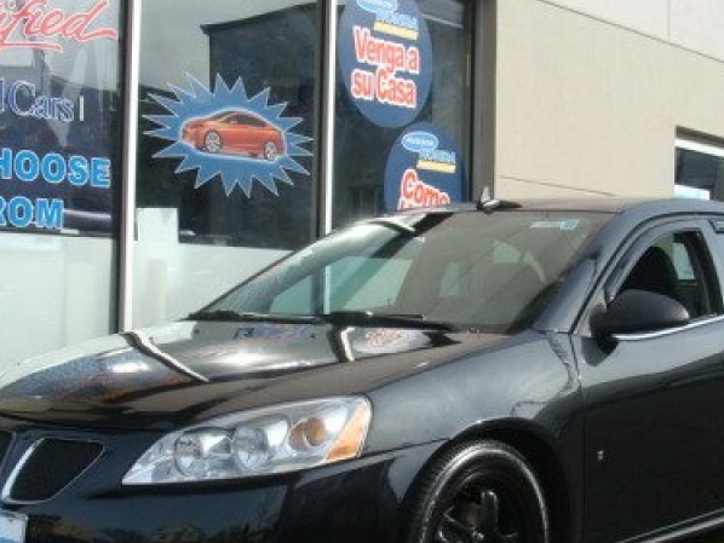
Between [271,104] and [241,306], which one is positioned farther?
[271,104]

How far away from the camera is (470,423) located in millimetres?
3552

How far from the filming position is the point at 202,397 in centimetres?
341

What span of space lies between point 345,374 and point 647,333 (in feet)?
4.25

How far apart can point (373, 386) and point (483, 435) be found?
16.6 inches

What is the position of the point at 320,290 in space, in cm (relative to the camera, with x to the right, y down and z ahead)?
(-16, 7, 470)

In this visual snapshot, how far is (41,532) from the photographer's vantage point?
3.29 m

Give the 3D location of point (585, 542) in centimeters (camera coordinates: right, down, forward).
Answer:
(73, 89, 397)

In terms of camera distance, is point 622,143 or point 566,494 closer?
point 566,494

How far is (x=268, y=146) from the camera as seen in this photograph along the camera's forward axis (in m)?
7.51

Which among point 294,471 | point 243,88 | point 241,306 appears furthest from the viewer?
point 243,88

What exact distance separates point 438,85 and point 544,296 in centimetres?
482

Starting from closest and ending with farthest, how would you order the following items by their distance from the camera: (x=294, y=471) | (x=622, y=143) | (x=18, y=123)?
(x=294, y=471) < (x=18, y=123) < (x=622, y=143)

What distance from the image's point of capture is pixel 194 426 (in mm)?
3281

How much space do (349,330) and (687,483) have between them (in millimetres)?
1378

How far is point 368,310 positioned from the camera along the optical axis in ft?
14.4

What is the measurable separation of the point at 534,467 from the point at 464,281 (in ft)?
2.76

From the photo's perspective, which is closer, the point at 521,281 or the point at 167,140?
the point at 521,281

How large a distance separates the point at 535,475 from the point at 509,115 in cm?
542

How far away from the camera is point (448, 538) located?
3.57 m

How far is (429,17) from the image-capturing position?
8.68 meters

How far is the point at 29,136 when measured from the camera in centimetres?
621

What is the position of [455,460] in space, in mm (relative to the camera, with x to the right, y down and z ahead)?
(271, 546, 3507)
